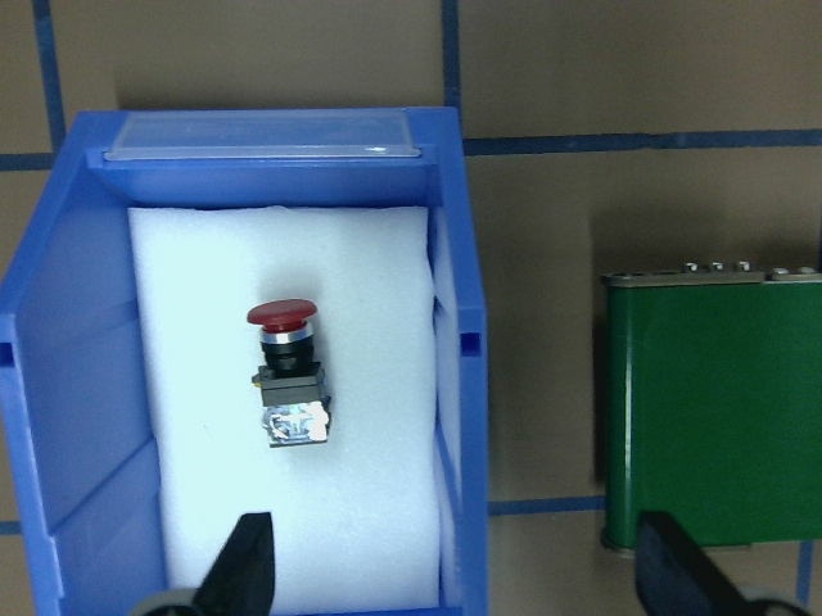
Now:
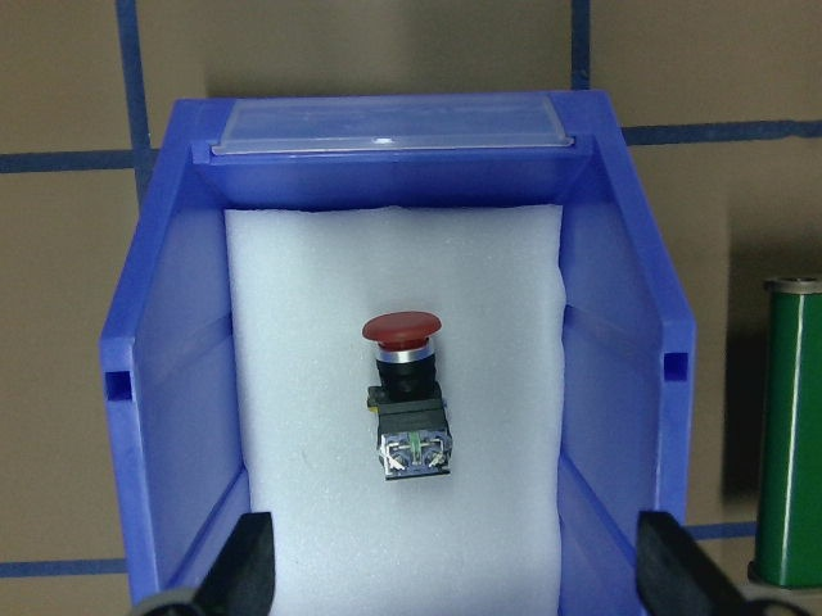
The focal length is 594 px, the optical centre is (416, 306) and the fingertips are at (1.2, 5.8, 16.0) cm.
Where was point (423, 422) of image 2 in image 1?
[300, 396]
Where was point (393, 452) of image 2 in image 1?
[276, 423]
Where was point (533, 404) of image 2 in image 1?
[408, 383]
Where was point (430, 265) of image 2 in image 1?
[312, 258]
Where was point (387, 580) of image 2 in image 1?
[283, 540]
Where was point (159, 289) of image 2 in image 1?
[47, 274]
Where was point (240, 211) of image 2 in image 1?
[141, 209]
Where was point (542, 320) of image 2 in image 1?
[413, 308]
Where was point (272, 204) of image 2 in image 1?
[170, 203]
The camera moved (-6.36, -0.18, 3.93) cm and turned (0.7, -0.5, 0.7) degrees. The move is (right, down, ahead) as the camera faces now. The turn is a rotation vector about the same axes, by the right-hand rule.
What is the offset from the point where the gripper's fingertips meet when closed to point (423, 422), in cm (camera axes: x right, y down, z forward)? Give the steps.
Same point in image 1: (300, 396)
Lens distortion: small
Without the rotation = (300, 396) rotated by (-0.7, 0.5, -0.7) degrees = (306, 405)
Disparity in x = 306 - 423 = -117 px
Pixels from centre = 306 - 416 = -110 px
Depth = (focal length * move right - pixels from centre * move ahead) / disparity = (594 * (-6.36) - (-110) * 3.93) / (-117) = (-3777.84 - (-432.3)) / (-117) = -3345.54 / (-117) = 28.6 cm
Right of the camera = (x - centre x) * depth / focal length = (423 - 416) * 28.6 / 594 = 0.3 cm
Down from the camera = (y - centre y) * depth / focal length = (422 - 306) * 28.6 / 594 = 5.6 cm
From the fingertips = (right, down, depth) - fingertips = (0.3, 5.6, 28.6) - (1.2, 5.8, 16.0) = (-0.9, -0.2, 12.6) cm
Between the fingers? no
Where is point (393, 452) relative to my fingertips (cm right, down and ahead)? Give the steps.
Same point in image 1: (276, 423)
Lens distortion: small
Without the rotation = (276, 423) rotated by (-0.7, 0.5, -0.7) degrees = (283, 432)
Disparity in x = 283 - 393 = -110 px
Pixels from centre = 283 - 416 = -133 px
Depth = (focal length * move right - pixels from centre * move ahead) / disparity = (594 * (-6.36) - (-133) * 3.93) / (-110) = (-3777.84 - (-522.69)) / (-110) = -3255.15 / (-110) = 29.6 cm
Right of the camera = (x - centre x) * depth / focal length = (393 - 416) * 29.6 / 594 = -1.1 cm
Down from the camera = (y - centre y) * depth / focal length = (452 - 306) * 29.6 / 594 = 7.3 cm
From the fingertips = (right, down, depth) - fingertips = (-1.1, 7.3, 29.6) - (1.2, 5.8, 16.0) = (-2.3, 1.5, 13.6) cm
Between the fingers? no
